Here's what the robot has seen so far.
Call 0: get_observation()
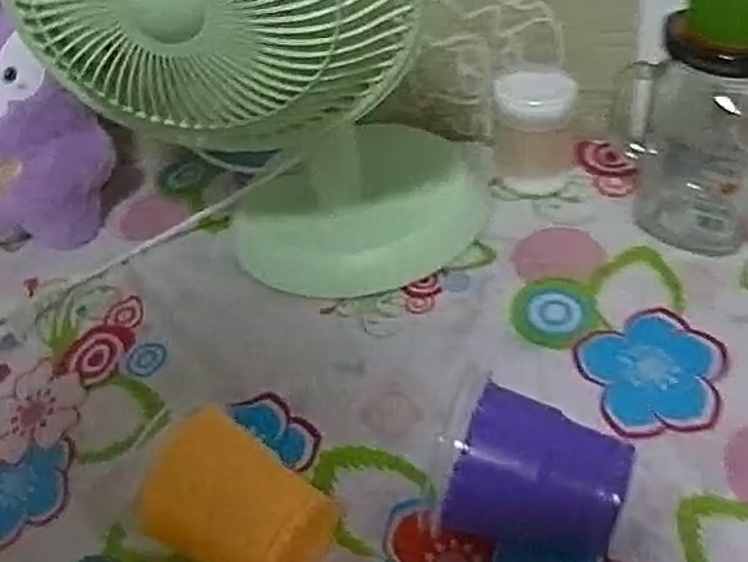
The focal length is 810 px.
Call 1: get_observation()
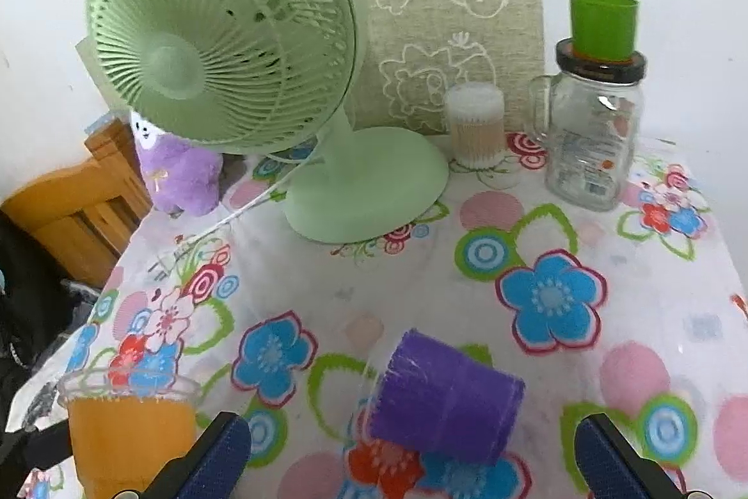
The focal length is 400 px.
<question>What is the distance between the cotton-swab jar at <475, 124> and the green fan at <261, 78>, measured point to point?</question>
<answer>21.2 cm</answer>
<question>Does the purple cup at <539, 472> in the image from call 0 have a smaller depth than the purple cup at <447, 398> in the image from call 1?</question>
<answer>no</answer>
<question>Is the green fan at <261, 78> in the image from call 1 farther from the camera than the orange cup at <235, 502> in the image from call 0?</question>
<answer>no</answer>
